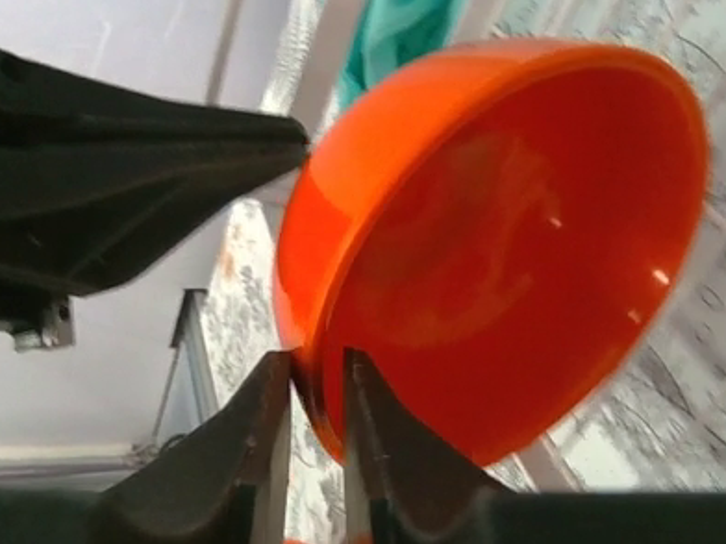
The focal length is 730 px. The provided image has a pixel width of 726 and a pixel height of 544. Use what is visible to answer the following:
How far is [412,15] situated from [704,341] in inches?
7.68

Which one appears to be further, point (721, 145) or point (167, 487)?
point (721, 145)

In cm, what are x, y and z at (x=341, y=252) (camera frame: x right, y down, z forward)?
(-0.4, -0.3, 12.9)

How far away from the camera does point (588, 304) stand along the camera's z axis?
0.197m

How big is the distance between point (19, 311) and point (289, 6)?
515 millimetres

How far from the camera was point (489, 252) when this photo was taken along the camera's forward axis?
0.197 metres

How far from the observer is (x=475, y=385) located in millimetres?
198

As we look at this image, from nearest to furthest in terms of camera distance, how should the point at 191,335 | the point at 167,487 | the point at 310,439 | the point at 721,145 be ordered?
1. the point at 167,487
2. the point at 721,145
3. the point at 310,439
4. the point at 191,335

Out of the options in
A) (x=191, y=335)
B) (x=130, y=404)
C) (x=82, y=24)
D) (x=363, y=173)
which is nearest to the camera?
(x=363, y=173)

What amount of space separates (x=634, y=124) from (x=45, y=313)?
0.560 feet

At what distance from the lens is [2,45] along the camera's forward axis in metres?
0.603

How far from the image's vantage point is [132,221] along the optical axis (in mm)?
205

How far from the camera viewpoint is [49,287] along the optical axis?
20.8 cm

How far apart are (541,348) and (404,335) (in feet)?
0.124

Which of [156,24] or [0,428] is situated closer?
[156,24]

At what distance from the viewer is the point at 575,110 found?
167mm

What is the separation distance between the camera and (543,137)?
0.580ft

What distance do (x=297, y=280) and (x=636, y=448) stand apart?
0.539 feet

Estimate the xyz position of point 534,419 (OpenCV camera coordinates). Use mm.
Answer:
(45, 39, 195)

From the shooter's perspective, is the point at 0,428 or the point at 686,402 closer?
the point at 686,402

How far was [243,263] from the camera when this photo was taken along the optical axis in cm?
66.8

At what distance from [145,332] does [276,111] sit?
361 mm

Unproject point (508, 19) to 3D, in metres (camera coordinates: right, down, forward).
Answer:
(0.066, -0.116, 0.335)
